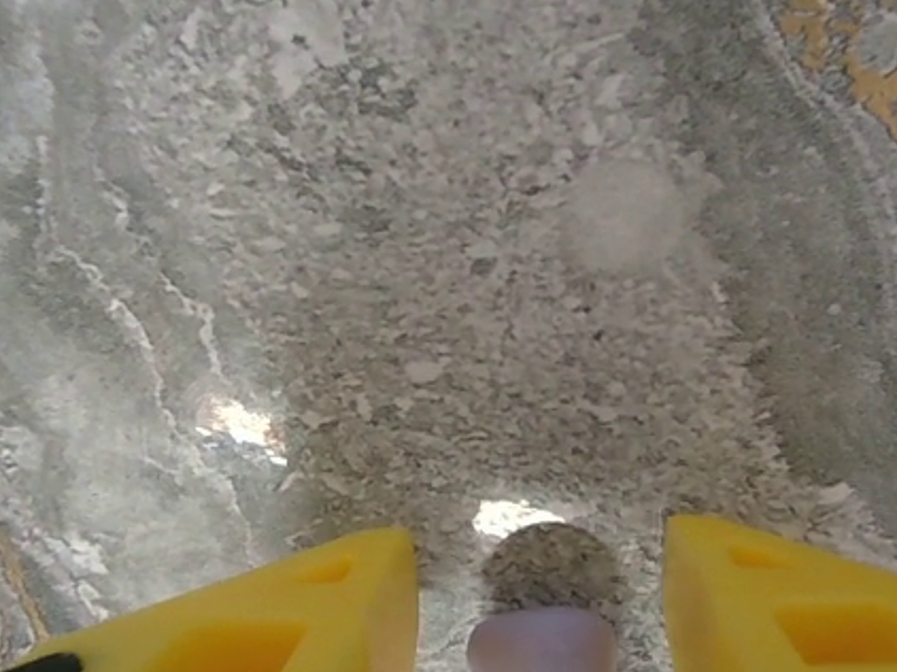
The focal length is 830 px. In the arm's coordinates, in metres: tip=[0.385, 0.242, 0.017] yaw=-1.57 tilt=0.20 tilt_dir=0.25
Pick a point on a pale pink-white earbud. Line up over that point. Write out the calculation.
Pale pink-white earbud: at (543, 664)
Going straight down, the gripper lands at: (539, 551)
Error right in the image ≈ 0.001 m
Error up in the image ≈ -0.008 m
Image right, in the arm's axes = (cos(yaw), sin(yaw)) = (cos(-1.57), sin(-1.57)) = (0.001, -1.000)
Image up, in the arm's axes = (-sin(yaw), cos(yaw)) = (1.000, 0.001)
Move = error right × image right + error up × image up = 0.001 × (0.001, -1.000) + (-0.008) × (1.000, 0.001) = (-0.008, -0.001) m
Target = tip + move = (0.385, 0.242) + (-0.008, -0.001) = (0.377, 0.241) m
Length of the move = √((-0.008)² + (-0.001)²) = 0.008 m
Lined up before moving (within 0.02 m)? 0.008 < 0.02, so yes
